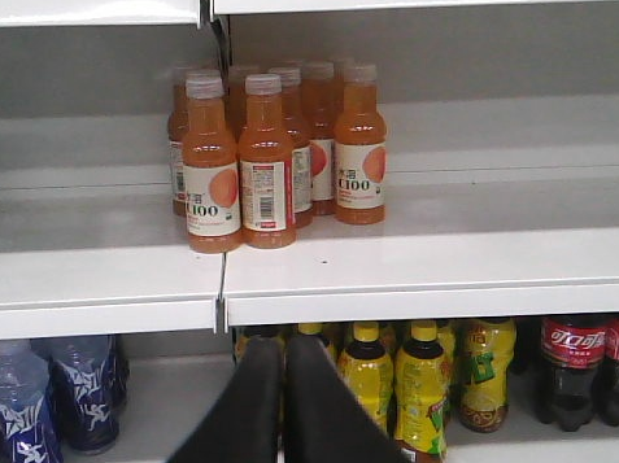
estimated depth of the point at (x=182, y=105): 0.797 meters.
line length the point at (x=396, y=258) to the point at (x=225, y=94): 0.284 meters.
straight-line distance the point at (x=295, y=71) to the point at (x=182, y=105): 0.149 meters.
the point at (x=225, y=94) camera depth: 0.772 meters.
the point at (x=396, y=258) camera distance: 0.725 meters.
